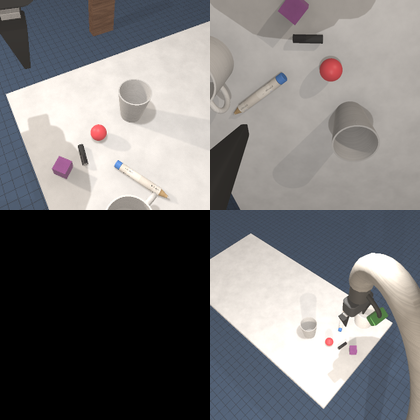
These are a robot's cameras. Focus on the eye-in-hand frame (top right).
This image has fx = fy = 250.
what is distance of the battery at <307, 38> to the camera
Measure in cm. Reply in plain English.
The camera sees the battery at <307, 38> at a depth of 40.1 centimetres.
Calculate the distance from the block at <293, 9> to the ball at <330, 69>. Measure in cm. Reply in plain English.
The direct distance between the block at <293, 9> and the ball at <330, 69> works out to 10.9 centimetres.
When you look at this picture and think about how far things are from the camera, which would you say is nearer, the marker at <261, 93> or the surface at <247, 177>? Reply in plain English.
Out of the marker at <261, 93> and the surface at <247, 177>, closest to the camera is the marker at <261, 93>.
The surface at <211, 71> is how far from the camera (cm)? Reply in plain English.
Along the camera's viewing axis, the surface at <211, 71> is 35.0 centimetres out.
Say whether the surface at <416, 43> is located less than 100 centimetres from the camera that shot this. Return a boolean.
True
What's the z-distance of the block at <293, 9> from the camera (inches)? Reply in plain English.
The distance between the lens and the block at <293, 9> is 14.2 inches.
